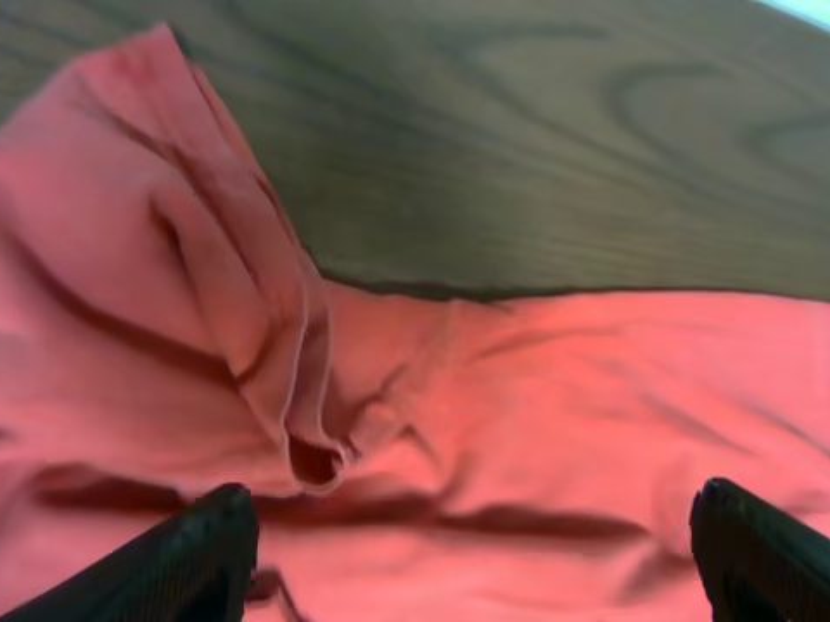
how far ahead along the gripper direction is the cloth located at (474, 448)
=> 4.5 in
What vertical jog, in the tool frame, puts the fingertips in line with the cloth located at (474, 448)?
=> down 3.2 in
